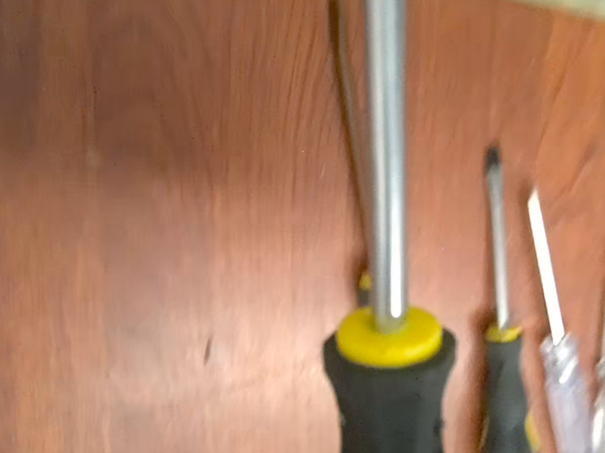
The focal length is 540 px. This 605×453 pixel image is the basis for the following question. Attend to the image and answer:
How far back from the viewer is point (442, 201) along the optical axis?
0.217 meters

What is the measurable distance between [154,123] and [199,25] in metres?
0.035

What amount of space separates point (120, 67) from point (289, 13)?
5.9 cm

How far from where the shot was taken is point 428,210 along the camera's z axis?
21.7 centimetres

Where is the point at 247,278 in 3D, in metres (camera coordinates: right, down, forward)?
(-0.019, 0.018, 0.213)

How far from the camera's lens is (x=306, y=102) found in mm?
203

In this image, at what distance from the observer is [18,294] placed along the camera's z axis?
20.5cm

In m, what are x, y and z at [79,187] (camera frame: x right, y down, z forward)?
(-0.072, -0.012, 0.200)

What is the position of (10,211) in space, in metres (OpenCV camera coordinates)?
(-0.093, -0.005, 0.199)

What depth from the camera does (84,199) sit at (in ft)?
0.659

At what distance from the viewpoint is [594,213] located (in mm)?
227

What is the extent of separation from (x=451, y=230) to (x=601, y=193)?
0.074m

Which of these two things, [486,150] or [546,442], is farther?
[546,442]

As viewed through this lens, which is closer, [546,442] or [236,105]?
[236,105]

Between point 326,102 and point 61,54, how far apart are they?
8.6 centimetres

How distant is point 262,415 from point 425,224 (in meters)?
0.097

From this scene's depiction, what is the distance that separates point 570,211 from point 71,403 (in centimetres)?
21.1

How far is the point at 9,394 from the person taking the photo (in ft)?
0.692

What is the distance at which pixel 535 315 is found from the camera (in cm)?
23.3

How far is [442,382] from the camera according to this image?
0.255ft

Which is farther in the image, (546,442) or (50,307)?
(546,442)
